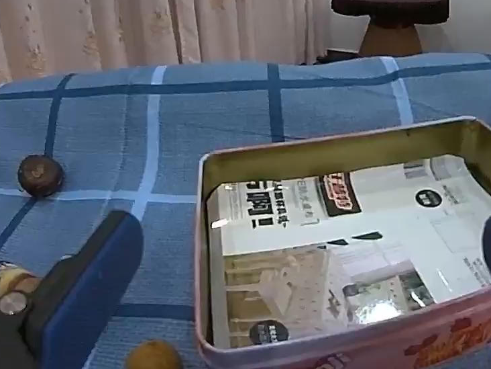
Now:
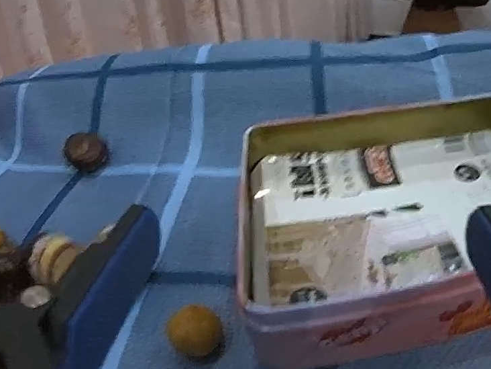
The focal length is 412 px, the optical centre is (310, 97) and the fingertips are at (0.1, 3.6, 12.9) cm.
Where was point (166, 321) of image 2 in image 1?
[126, 357]
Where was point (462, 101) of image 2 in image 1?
[423, 126]
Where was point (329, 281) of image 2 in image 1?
[289, 314]
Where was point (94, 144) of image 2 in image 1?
[50, 167]
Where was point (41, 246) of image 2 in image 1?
out of view
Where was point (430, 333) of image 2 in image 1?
[395, 367]
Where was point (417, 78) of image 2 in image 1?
[377, 102]
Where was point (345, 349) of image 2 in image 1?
out of view
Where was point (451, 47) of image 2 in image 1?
[411, 70]
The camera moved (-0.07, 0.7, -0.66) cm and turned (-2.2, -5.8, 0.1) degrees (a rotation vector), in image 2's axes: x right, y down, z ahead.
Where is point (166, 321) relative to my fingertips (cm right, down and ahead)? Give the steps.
In image 1: (126, 357)
Lens distortion: too large to triangulate
Depth by eye ≈ 18.0 cm
Right of the camera ≈ -7.4 cm
Down from the camera ≈ 11.5 cm
From the fingertips = (right, down, depth) - fingertips = (-7.4, 11.5, 18.0) - (0.1, 3.6, 12.9) = (-7.5, 7.9, 5.1) cm
Between the fingers? no
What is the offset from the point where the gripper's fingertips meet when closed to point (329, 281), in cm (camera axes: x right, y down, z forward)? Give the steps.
In image 1: (289, 314)
Lens distortion: too large to triangulate
Depth by eye ≈ 20.1 cm
Right of the camera ≈ 1.0 cm
Down from the camera ≈ 9.6 cm
From the fingertips = (right, down, depth) - fingertips = (1.0, 9.6, 20.1) - (0.1, 3.6, 12.9) = (0.9, 6.0, 7.2) cm
Between the fingers? no
